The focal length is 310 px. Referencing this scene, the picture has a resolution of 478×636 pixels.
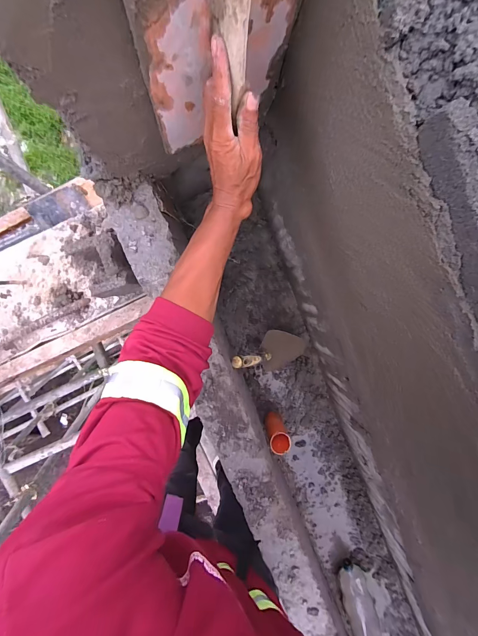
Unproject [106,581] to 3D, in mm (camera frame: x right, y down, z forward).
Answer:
(-81, 162, 185)

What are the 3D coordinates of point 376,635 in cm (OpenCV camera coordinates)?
(46.2, 107.2, 100.0)

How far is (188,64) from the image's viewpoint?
0.32 m

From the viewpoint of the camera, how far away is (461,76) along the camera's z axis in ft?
0.70

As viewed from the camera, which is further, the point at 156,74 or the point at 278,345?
the point at 278,345

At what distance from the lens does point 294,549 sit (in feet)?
2.11

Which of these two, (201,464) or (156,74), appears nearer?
(156,74)

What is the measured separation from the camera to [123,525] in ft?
0.71

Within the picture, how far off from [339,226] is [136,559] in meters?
0.42

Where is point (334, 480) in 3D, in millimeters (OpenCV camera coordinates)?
(304, 520, 960)

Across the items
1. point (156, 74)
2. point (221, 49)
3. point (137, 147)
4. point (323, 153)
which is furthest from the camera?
point (137, 147)

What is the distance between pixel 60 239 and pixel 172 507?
738 mm

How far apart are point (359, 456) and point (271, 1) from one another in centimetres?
89.8

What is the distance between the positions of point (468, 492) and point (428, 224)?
326 mm

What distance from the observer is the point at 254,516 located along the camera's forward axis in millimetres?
625

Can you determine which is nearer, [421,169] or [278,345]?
[421,169]

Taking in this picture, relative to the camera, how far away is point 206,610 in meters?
0.22

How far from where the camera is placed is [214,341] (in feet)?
1.93

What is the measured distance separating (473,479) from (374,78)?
0.41 metres

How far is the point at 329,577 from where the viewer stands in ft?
3.26

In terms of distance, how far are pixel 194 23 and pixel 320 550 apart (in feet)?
4.19

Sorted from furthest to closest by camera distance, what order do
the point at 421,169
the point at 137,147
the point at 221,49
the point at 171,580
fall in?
the point at 137,147
the point at 221,49
the point at 421,169
the point at 171,580

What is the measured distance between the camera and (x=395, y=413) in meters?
0.47
